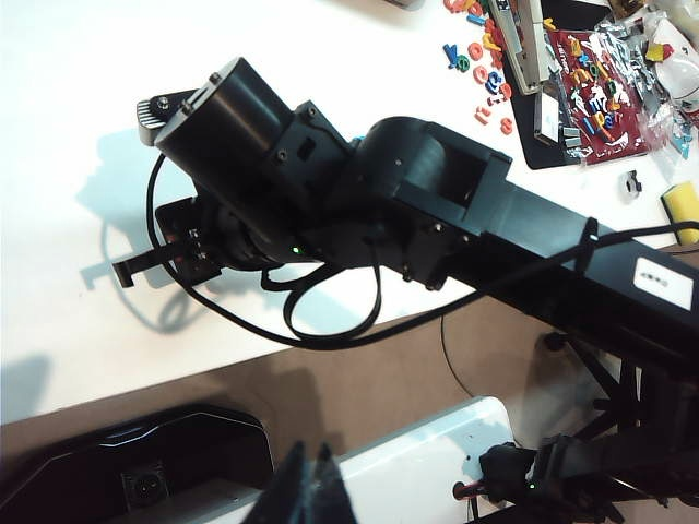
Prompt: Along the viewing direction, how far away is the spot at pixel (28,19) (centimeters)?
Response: The depth is 40.0 cm.

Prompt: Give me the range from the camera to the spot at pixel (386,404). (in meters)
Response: Close to 1.458 m.

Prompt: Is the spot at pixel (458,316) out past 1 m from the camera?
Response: Yes

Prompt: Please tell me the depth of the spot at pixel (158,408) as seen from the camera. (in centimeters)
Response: It's roughly 112.5 cm from the lens.

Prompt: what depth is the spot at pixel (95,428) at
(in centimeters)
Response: Estimated at 105.2 cm.

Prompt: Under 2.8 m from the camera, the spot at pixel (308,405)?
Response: Yes

